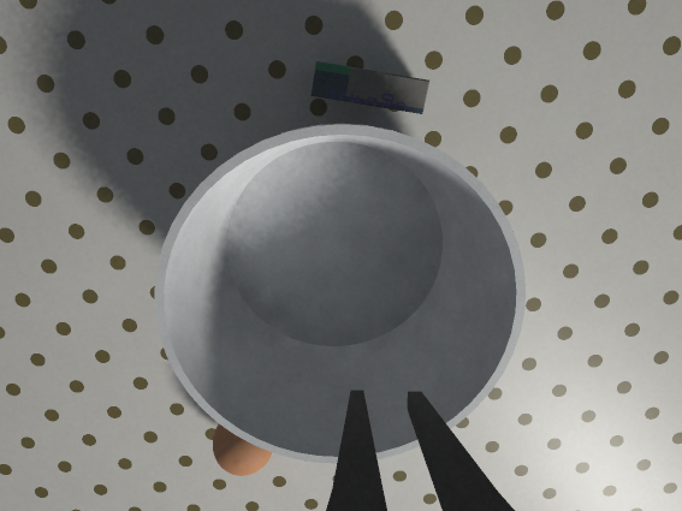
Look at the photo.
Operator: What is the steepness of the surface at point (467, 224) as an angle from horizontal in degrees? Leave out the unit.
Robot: 81
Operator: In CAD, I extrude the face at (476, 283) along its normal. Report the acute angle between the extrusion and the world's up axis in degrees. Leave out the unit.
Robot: 81
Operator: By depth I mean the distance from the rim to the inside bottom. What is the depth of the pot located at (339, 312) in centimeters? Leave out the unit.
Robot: 8.9
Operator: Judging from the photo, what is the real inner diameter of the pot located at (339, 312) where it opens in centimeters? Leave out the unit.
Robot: 16.8
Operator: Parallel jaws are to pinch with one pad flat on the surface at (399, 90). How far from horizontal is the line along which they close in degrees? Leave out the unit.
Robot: 90
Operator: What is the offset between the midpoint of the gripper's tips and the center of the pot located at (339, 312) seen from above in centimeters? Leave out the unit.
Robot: 1.5
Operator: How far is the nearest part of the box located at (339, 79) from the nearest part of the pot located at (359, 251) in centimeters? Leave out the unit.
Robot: 1.2
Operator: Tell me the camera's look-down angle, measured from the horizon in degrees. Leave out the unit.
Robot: 70
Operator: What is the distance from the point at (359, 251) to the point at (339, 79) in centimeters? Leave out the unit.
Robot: 11.5
